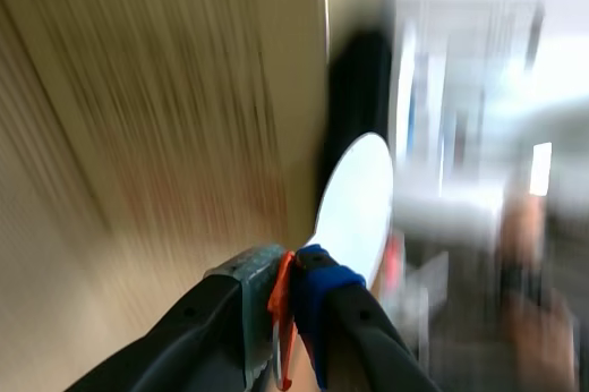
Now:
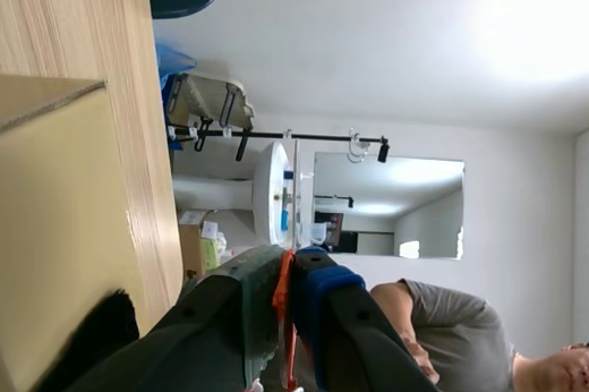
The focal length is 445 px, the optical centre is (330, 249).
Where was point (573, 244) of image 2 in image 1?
out of view
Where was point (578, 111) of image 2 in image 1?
out of view
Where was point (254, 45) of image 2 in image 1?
out of view
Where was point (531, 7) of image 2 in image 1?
out of view
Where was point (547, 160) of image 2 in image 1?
out of view
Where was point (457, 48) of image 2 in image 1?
out of view
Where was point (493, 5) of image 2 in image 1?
out of view
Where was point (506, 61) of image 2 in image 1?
out of view
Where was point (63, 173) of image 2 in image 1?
out of view
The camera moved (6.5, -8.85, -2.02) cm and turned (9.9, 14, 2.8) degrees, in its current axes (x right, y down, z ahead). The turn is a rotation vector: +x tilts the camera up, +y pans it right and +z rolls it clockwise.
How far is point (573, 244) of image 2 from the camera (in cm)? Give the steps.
In image 1: out of view, so can't triangulate
Depth ≈ 260.8 cm
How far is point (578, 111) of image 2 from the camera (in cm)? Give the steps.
In image 1: out of view, so can't triangulate
Depth ≈ 229.4 cm
